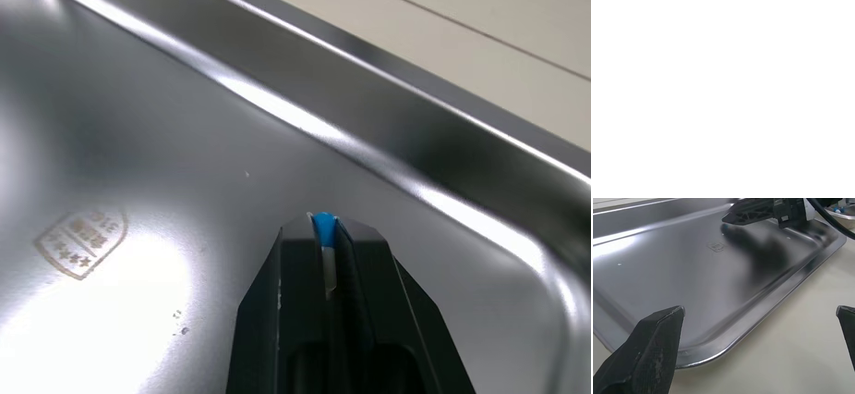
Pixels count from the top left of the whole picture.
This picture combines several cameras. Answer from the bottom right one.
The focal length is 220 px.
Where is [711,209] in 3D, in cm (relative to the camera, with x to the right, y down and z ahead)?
(-1.9, -13.1, 33.7)

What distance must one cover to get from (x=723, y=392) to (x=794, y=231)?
0.259 metres

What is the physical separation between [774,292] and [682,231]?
16.2cm

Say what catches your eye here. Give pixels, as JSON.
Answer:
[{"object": "tray floor", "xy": [674, 258]}]

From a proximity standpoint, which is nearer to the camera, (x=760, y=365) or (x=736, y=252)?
(x=760, y=365)

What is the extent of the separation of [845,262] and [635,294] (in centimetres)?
24.2

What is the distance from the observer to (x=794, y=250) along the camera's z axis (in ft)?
0.888

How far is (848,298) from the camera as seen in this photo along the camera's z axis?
0.211 m

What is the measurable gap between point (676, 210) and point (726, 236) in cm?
7.8

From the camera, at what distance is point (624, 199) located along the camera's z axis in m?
0.343

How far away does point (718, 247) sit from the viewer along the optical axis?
256 millimetres

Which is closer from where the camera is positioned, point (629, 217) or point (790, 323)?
point (790, 323)

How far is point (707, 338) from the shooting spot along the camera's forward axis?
155 mm

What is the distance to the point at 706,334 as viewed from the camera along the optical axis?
0.521 ft

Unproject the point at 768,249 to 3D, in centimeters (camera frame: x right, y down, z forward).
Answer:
(5.5, -5.6, 26.5)

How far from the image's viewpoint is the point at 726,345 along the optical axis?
0.408 feet

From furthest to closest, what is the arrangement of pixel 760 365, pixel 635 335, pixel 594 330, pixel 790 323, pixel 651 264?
pixel 651 264 → pixel 790 323 → pixel 760 365 → pixel 594 330 → pixel 635 335

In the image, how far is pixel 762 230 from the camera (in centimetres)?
30.6
